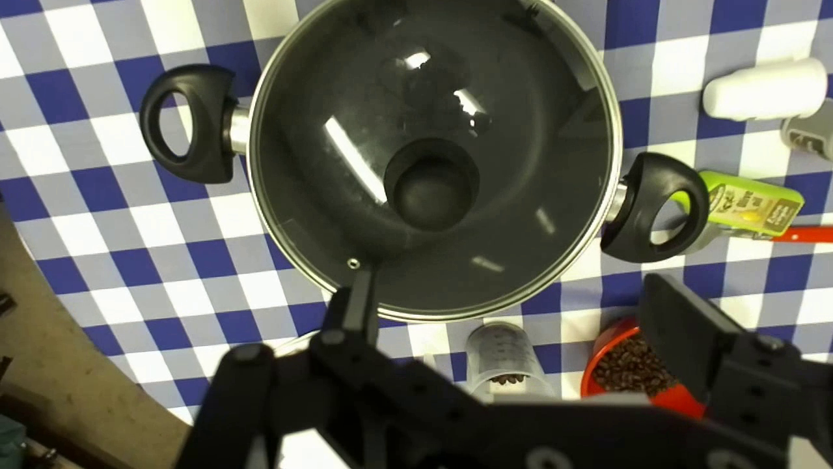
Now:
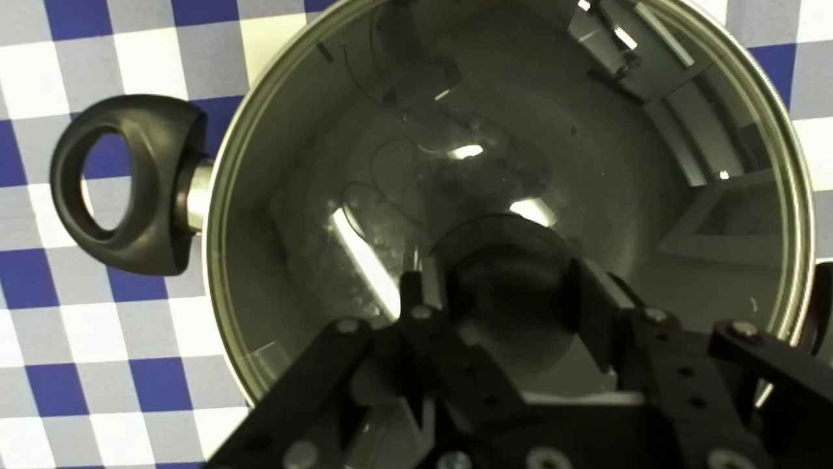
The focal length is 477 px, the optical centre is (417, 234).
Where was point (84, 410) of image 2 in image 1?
[158, 280]
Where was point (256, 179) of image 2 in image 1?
[272, 116]
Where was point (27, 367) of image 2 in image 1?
[111, 253]
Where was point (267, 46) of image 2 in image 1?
[265, 3]
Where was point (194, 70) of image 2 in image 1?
[206, 23]
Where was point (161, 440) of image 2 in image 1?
[216, 297]
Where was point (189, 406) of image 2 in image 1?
[234, 272]
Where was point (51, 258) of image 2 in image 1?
[117, 172]
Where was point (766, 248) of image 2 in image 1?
[602, 145]
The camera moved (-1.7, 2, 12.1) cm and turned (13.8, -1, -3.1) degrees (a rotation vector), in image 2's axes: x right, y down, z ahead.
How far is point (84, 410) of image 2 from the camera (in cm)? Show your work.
Match in image 1: (158, 280)
Lens distortion: small
With the camera's turn undone = (158, 280) rotated by (-13.8, 1, 3.1) degrees = (151, 385)
Parallax in x = 151 - 84 = 67 px
Pixels from centre = 151 - 417 = -266 px
Depth = (focal length · move right - pixels from centre · move ahead) / parallax = (477 · (-1.7) - (-266) · 12.1) / 67 = (-810.9 - (-3218.6)) / 67 = 2407.7 / 67 = 35.9 cm
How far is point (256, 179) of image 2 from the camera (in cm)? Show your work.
Match in image 1: (272, 116)
Lens distortion: small
With the camera's turn undone = (272, 116) rotated by (-13.8, 1, 3.1) degrees = (289, 226)
Parallax in y = 226 - 179 = 47 px
Pixels from centre = 226 - 234 = -8 px
Depth = (focal length · move down - pixels from centre · move ahead) / parallax = (477 · 2 - (-8) · 12.1) / 47 = (954 - (-96.8)) / 47 = 1050.8 / 47 = 22.4 cm
